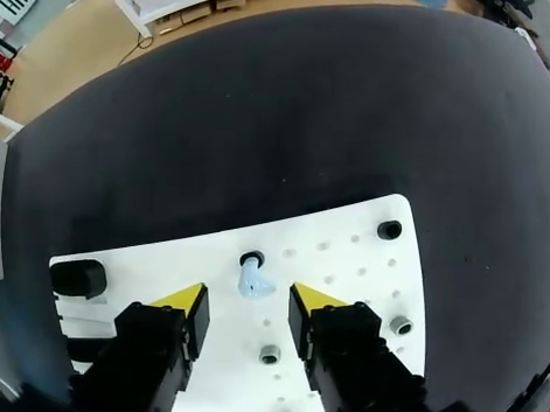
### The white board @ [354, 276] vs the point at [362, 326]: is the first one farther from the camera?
yes

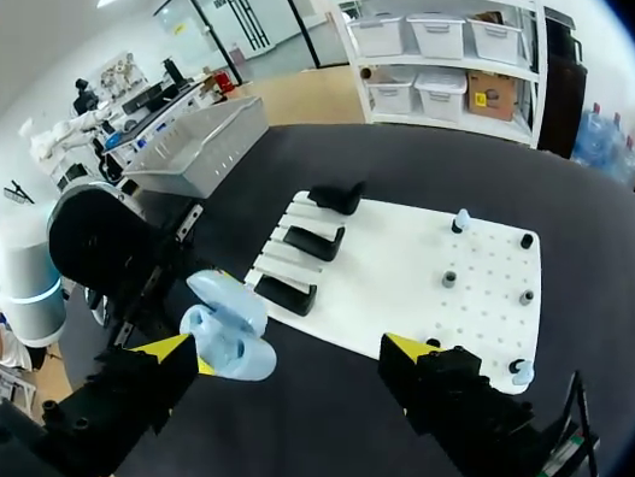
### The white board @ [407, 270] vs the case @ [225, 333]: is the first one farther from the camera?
yes

